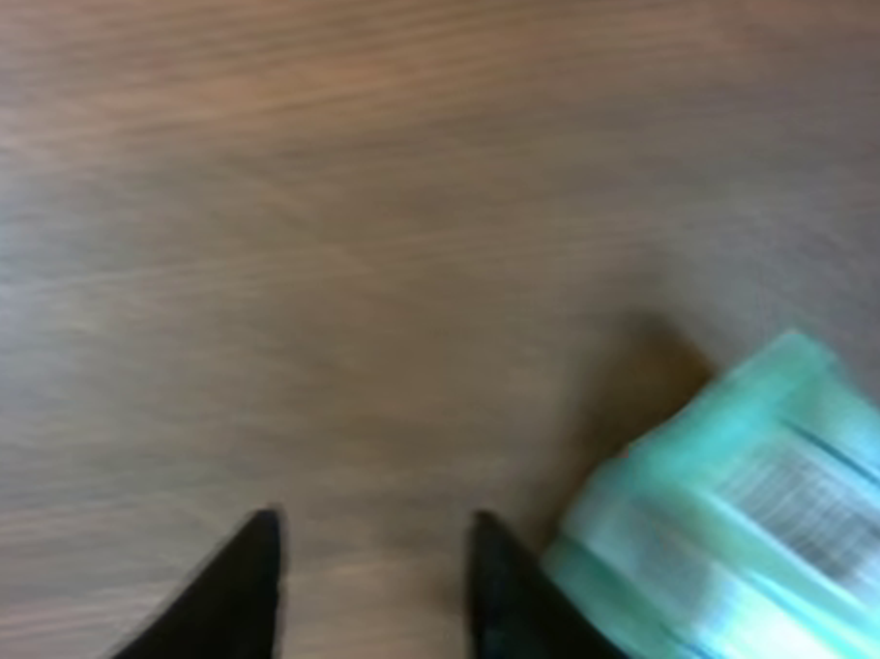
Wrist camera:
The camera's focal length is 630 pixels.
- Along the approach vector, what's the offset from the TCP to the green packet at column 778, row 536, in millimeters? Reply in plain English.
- Along where the gripper points, the separation between its tips and the green packet at column 778, row 536 is 8 millimeters.
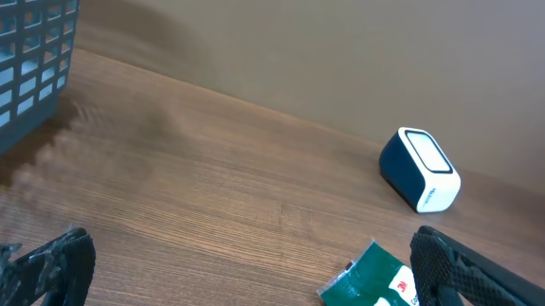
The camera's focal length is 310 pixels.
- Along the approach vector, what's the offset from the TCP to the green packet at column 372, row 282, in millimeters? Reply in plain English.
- Along where the gripper points, the separation between its tips and the green packet at column 372, row 282 is 149 millimeters.
